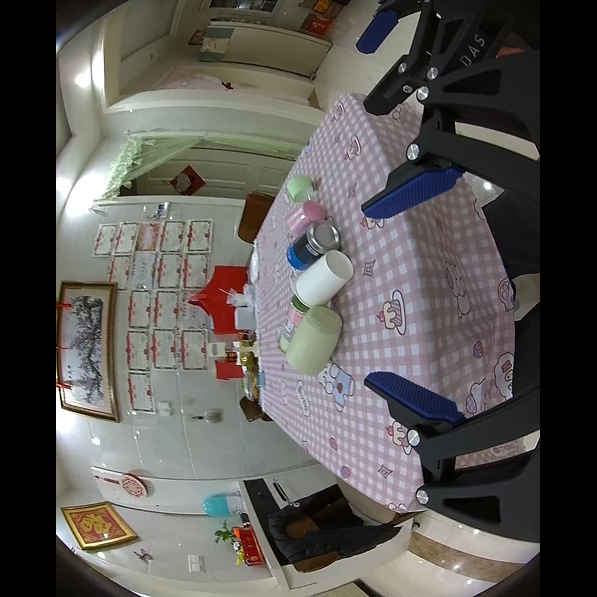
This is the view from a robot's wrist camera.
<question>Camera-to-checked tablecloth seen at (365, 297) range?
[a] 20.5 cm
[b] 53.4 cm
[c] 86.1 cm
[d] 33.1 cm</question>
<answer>d</answer>
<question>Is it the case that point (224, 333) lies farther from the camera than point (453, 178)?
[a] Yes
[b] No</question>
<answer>a</answer>
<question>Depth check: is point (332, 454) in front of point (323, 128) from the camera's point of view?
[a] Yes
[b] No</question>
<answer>a</answer>
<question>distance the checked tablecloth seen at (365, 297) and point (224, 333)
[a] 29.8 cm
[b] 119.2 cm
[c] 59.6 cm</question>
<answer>b</answer>
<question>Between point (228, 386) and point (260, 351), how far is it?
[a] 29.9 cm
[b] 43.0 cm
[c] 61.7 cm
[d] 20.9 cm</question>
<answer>c</answer>
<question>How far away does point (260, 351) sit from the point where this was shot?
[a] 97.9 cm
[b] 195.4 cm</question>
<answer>a</answer>
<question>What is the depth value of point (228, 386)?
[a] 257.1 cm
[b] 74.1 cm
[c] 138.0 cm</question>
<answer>c</answer>
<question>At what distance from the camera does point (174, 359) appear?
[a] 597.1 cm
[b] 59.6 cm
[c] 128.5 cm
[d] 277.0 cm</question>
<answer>c</answer>
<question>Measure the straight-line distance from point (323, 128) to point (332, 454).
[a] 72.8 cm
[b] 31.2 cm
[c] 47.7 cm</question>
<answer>a</answer>
